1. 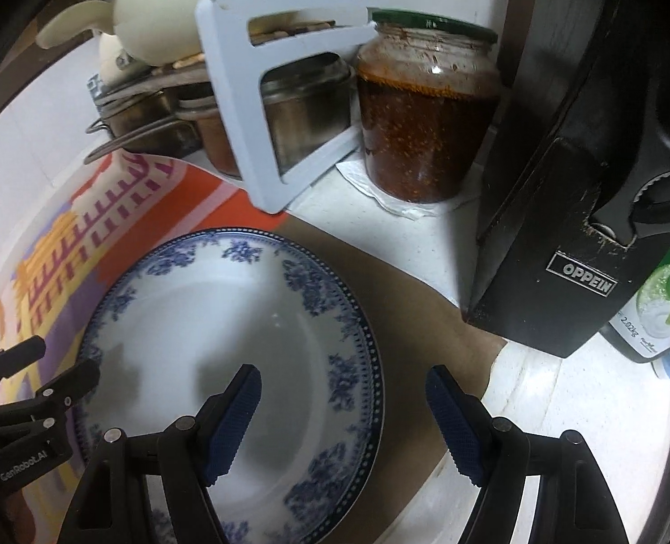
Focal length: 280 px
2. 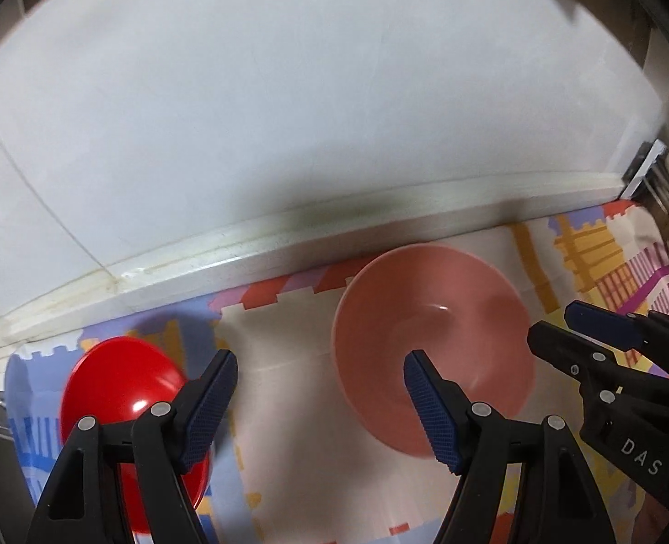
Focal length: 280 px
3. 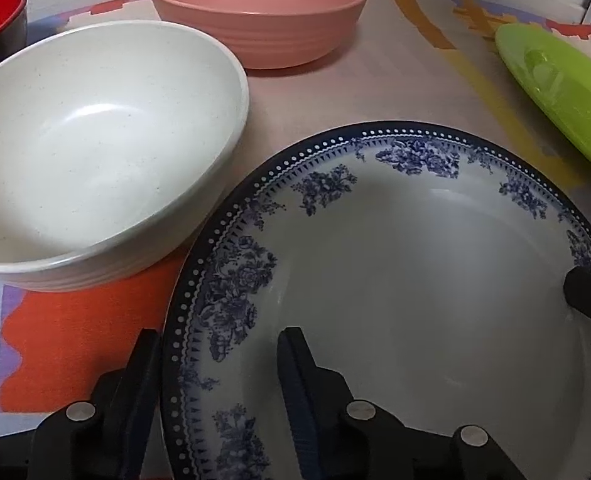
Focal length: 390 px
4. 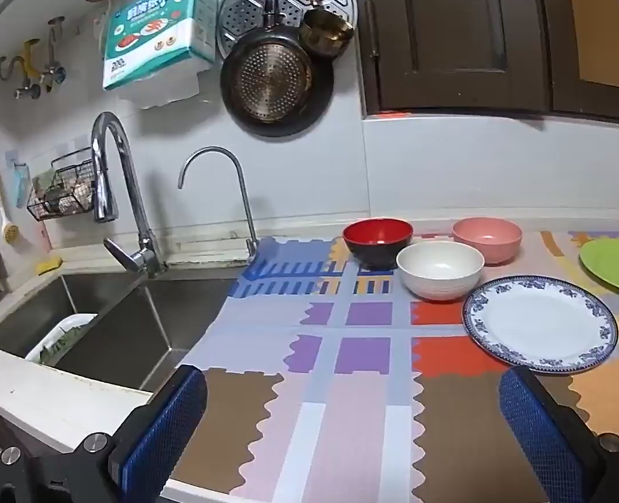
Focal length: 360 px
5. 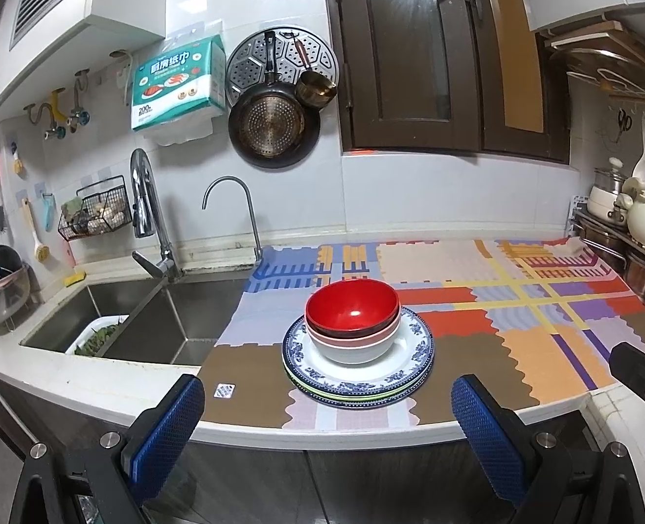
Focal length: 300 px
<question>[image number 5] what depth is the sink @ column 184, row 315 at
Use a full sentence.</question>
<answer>The sink @ column 184, row 315 sits 773mm from the camera.</answer>
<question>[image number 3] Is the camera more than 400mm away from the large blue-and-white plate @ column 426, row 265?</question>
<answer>no</answer>
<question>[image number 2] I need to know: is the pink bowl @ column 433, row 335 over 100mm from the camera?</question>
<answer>yes</answer>
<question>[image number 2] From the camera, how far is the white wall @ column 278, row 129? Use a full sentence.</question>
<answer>The camera depth at the white wall @ column 278, row 129 is 127mm.</answer>
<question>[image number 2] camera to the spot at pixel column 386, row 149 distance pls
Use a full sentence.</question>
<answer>The distance from the camera to the spot at pixel column 386, row 149 is 157mm.</answer>
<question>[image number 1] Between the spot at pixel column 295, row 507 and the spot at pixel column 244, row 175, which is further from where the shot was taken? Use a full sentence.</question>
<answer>Ranking the spot at pixel column 244, row 175 and the spot at pixel column 295, row 507 by depth, the farther comes out as the spot at pixel column 244, row 175.</answer>
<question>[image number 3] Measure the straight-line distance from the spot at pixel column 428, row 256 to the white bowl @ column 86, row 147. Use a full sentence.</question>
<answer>A straight line from the spot at pixel column 428, row 256 to the white bowl @ column 86, row 147 would be 154mm long.</answer>
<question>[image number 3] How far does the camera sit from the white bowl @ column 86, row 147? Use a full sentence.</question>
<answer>In camera coordinates, the white bowl @ column 86, row 147 has a depth of 151mm.</answer>
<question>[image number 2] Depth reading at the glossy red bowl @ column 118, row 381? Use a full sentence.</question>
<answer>Relative to the camera, the glossy red bowl @ column 118, row 381 sits at a depth of 132mm.</answer>
